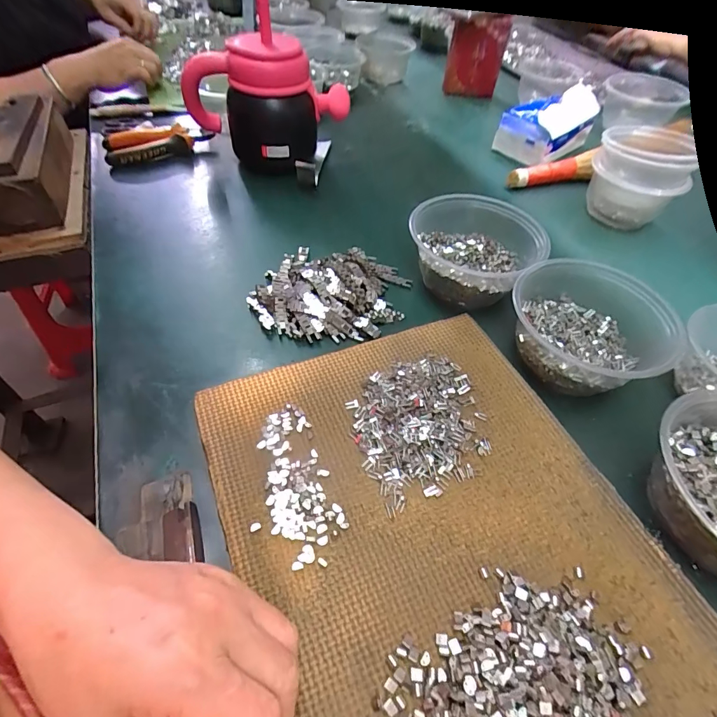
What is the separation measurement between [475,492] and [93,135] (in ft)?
2.353

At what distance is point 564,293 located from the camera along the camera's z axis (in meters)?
0.403

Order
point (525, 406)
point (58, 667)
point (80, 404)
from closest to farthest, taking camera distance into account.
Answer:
1. point (58, 667)
2. point (525, 406)
3. point (80, 404)

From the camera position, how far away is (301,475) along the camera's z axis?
29.2 centimetres

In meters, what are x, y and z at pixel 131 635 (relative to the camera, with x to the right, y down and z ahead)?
(-0.092, 0.112, 0.168)

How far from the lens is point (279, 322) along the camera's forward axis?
387mm

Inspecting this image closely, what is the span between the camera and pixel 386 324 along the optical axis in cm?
40.7

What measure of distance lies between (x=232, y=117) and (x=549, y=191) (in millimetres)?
445

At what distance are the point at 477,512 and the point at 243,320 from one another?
26.7 centimetres

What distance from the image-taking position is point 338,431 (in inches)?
12.56

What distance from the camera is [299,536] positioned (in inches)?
10.54

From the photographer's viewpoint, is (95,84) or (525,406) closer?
(525,406)

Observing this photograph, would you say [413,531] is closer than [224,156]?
Yes

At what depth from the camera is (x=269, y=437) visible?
30.9 centimetres

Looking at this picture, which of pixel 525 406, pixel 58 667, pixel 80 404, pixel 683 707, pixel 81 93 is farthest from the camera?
pixel 80 404

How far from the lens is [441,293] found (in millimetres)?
425

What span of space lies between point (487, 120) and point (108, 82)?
61.5 centimetres

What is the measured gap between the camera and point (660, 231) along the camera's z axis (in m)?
0.522

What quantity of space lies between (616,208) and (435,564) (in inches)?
19.68

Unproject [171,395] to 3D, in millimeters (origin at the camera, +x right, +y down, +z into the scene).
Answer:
(-153, 30, 339)

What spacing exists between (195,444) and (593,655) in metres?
0.283

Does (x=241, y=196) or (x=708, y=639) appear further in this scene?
(x=241, y=196)

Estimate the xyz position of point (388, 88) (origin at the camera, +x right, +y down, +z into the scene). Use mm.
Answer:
(54, -497, 764)
